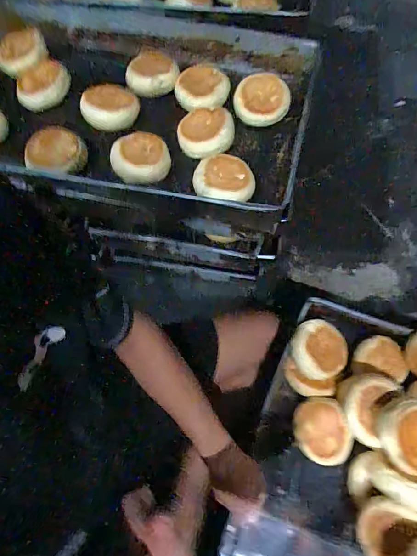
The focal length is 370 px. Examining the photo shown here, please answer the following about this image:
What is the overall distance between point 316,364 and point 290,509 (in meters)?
0.219

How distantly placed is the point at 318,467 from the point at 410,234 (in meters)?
0.529

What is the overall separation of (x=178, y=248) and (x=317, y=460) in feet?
1.482

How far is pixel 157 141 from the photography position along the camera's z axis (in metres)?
0.625

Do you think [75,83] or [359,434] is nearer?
[359,434]

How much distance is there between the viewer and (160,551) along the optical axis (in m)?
0.554

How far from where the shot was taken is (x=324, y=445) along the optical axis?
565mm

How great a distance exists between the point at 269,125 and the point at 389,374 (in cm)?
47.4

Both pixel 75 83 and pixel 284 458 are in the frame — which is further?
pixel 75 83

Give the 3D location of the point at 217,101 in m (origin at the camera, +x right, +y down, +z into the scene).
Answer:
(0.017, -0.310, 0.646)

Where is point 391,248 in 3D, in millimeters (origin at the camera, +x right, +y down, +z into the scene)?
(414, -67, 830)

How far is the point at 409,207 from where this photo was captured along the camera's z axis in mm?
769

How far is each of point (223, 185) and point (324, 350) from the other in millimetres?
313

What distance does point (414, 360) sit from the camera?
599 mm

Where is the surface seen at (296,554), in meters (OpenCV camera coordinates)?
(0.124, 0.386, 0.514)

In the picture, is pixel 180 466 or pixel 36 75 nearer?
pixel 180 466

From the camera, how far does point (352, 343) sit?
25.67 inches

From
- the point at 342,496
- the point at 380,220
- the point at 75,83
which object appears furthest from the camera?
the point at 380,220

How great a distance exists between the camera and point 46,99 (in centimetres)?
71.8

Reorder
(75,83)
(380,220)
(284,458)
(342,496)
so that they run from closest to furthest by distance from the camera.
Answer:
(342,496) < (284,458) < (75,83) < (380,220)

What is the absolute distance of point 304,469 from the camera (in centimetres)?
57.6

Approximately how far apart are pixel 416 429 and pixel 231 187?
42.8 cm

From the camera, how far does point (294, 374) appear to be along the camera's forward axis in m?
0.618
